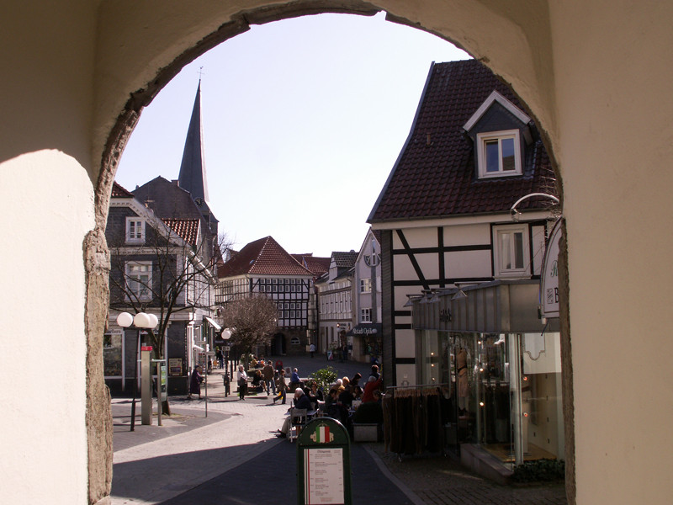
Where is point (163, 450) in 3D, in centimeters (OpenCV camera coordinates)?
(-342, 392, 1403)

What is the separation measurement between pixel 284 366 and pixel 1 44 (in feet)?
155

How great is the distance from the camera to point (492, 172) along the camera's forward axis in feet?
56.9

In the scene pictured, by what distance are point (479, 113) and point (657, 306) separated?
15550mm

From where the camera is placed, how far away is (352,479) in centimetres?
1048

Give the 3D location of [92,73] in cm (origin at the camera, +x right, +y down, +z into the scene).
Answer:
(-133, -97, 387)

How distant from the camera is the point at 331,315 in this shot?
209 feet

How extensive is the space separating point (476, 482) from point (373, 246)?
36334mm

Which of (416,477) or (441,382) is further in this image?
(441,382)

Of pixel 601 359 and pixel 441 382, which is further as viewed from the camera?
pixel 441 382

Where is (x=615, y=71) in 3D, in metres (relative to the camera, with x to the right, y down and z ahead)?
(1.05, -0.68, 2.68)

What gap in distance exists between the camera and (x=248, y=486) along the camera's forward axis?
33.2ft

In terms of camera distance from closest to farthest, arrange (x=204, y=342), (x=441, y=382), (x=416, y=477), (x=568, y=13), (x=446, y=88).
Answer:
(x=568, y=13)
(x=416, y=477)
(x=441, y=382)
(x=446, y=88)
(x=204, y=342)

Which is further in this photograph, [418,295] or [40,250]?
[418,295]

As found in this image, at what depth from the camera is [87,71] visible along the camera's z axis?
380 cm

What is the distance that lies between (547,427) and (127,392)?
23.1 metres

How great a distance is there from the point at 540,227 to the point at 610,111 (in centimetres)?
1407

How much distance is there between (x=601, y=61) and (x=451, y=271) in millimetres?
13760

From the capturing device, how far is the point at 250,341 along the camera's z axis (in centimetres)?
4444

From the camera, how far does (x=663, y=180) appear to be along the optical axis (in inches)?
91.5

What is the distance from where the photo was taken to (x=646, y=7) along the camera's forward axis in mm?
2385

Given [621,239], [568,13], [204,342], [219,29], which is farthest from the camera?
[204,342]

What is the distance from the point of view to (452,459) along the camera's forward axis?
12.1 m
